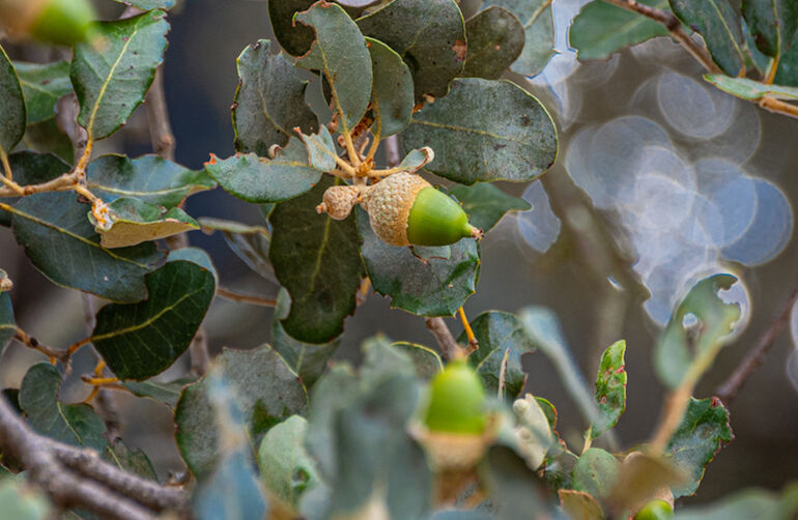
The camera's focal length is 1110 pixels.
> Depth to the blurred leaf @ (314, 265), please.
Looks like 9.0 inches.
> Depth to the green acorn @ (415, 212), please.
Looks like 7.8 inches.
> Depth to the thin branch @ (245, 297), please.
Looks like 11.0 inches.
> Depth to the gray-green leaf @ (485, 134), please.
Looks like 8.4 inches.
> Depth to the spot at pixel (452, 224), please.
Looks like 7.8 inches.
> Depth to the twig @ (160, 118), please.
Looks like 10.9 inches.
